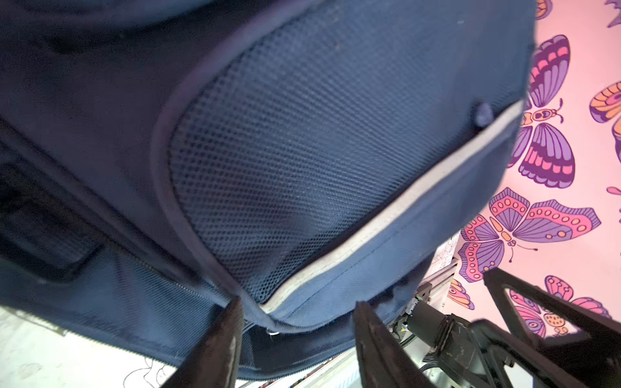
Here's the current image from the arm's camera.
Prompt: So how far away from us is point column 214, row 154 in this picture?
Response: Approximately 0.063 m.

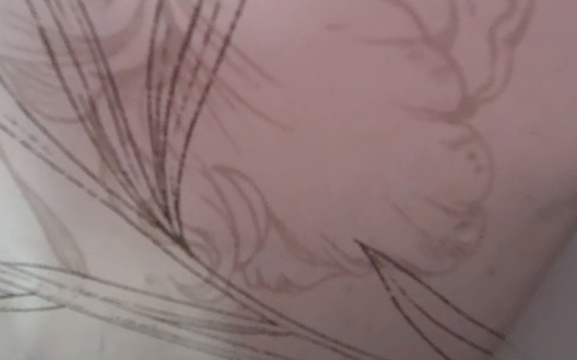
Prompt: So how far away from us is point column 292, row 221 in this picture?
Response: Approximately 0.076 m.

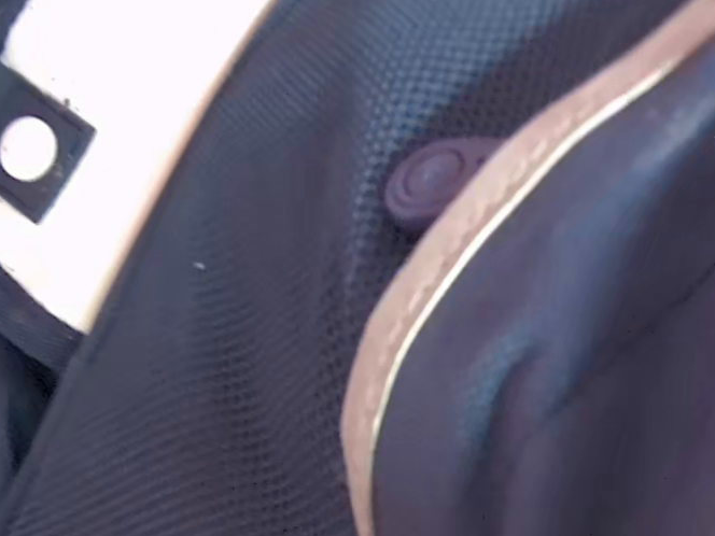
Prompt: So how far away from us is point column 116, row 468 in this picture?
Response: Approximately 0.158 m.

